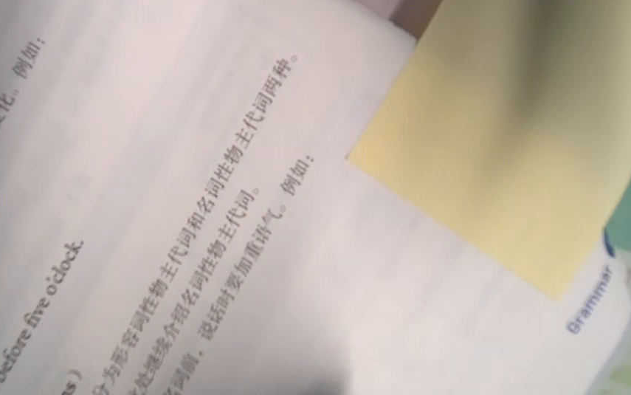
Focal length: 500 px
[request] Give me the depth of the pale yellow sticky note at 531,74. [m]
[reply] approx. 0.113 m
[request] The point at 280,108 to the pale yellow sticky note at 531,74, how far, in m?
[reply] approx. 0.054 m
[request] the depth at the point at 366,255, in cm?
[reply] approx. 10.8 cm
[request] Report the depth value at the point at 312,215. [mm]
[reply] approx. 105 mm
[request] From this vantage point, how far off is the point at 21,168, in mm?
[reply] approx. 94 mm
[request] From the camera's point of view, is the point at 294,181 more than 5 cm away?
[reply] yes
